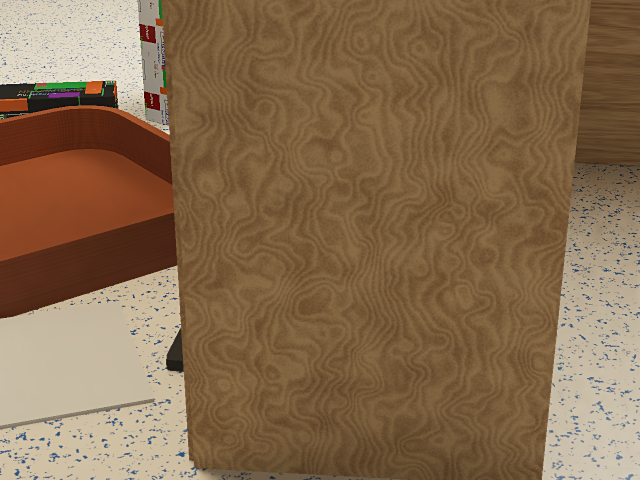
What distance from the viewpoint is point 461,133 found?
435 millimetres

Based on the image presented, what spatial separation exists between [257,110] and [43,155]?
463mm

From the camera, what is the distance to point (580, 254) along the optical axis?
715mm

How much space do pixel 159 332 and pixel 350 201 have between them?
212 mm

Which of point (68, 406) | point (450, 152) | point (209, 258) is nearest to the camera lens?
point (450, 152)

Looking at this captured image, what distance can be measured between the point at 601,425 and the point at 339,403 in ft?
0.454

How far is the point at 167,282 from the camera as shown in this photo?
68.0 cm

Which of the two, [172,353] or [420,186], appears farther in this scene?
[172,353]

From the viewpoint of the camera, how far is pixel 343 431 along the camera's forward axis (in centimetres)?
49.9

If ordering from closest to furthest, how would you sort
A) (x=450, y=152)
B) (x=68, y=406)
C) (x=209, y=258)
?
(x=450, y=152) → (x=209, y=258) → (x=68, y=406)

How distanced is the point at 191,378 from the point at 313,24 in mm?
167

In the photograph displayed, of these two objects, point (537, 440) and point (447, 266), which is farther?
point (537, 440)

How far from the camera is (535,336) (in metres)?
0.470

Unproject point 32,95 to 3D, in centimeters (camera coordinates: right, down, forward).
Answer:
(-22.5, -11.3, 88.7)

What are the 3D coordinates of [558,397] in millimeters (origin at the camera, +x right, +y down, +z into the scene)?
(119, 79, 567)

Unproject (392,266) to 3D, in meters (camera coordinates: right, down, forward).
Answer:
(0.030, 0.011, 0.462)

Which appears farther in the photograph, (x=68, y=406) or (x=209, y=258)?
(x=68, y=406)

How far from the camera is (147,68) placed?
3.029 ft

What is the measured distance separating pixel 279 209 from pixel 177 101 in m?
0.059

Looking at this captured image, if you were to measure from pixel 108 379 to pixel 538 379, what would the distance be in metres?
0.224

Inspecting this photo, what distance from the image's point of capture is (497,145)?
1.430 feet

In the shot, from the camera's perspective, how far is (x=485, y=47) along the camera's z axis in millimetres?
420

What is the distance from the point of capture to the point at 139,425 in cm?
54.5
